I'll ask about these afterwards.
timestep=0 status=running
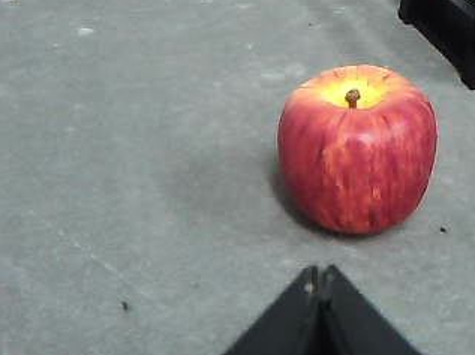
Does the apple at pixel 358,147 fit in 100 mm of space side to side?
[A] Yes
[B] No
[A] Yes
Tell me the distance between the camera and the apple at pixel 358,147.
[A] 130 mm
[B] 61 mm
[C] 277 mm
[C] 277 mm
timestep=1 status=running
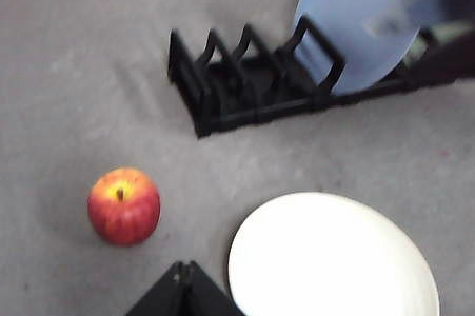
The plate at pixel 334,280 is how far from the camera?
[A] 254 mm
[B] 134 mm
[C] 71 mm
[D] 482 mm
[D] 482 mm
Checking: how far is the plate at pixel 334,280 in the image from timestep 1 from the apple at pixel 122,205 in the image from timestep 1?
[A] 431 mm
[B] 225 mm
[B] 225 mm
